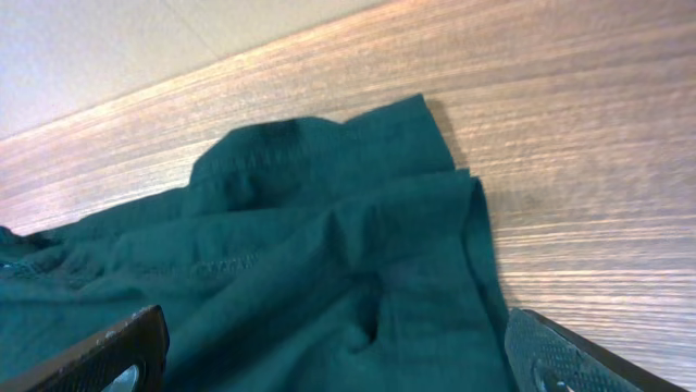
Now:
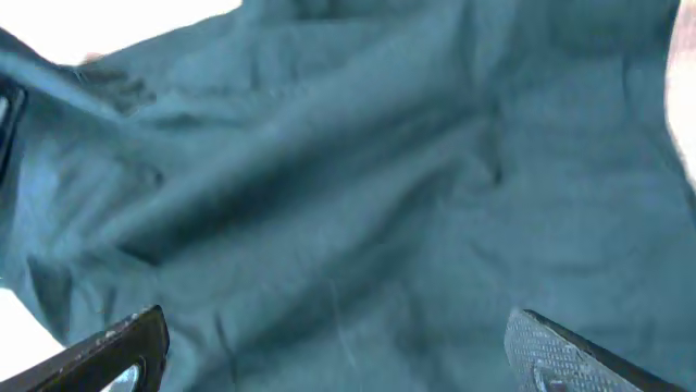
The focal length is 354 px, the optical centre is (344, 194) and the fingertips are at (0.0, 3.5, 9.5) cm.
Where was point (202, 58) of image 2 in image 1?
[154, 236]
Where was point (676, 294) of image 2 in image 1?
out of view
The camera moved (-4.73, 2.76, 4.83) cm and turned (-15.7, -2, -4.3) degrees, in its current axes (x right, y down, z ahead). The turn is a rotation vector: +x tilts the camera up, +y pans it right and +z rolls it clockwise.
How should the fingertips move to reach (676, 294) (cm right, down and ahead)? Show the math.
Match in image 1: out of view, so can't triangulate
Depth ≈ 14.7 cm
Right of the camera ≈ 14.0 cm
Down from the camera ≈ 4.2 cm
From the fingertips = (right, down, depth) - fingertips = (14.0, 4.2, 14.7) - (0.0, 3.5, 9.5) = (14.0, 0.7, 5.2) cm
Between the fingers? no
